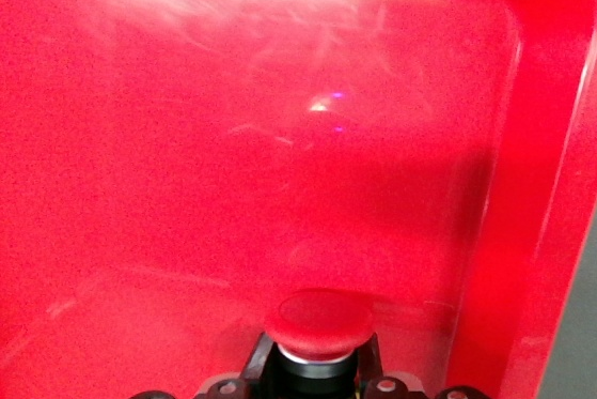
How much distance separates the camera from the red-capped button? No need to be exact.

140 millimeters

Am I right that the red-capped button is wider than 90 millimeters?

no

